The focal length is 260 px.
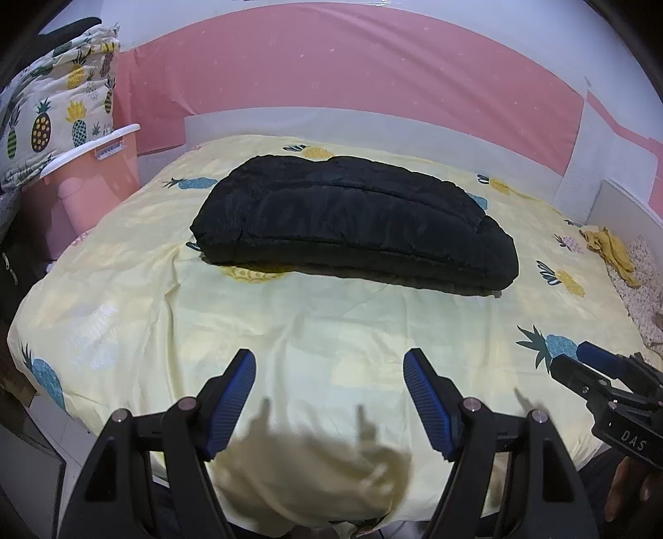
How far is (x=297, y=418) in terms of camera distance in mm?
193

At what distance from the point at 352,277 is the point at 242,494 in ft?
0.944

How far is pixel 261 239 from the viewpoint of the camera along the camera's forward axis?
0.978 feet

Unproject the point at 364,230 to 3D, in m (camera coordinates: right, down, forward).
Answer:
(0.043, -0.063, 0.300)

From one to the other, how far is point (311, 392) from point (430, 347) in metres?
0.144

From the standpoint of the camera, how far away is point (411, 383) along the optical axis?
10.0 cm

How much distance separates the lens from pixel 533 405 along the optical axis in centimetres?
20.6

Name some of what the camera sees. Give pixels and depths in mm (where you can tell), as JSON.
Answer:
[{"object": "pink wall", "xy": [331, 70], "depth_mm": 663}, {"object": "yellow pineapple-print sheet", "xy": [269, 331], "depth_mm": 259}, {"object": "pink bin", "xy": [108, 174]}, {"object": "folded black jacket", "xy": [352, 224], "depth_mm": 300}]

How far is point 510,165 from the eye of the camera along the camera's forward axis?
30.73 inches

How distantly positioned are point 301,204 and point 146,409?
284 mm

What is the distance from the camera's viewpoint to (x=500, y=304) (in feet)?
1.117

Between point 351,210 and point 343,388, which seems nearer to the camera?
point 343,388

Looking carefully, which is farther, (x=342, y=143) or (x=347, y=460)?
(x=342, y=143)

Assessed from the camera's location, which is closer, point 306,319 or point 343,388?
point 343,388

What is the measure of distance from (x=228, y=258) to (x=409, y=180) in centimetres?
30.1

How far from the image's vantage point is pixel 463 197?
0.414 meters

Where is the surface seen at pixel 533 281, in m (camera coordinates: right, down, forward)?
(0.428, -0.003, 0.407)

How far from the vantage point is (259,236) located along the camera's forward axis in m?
0.296
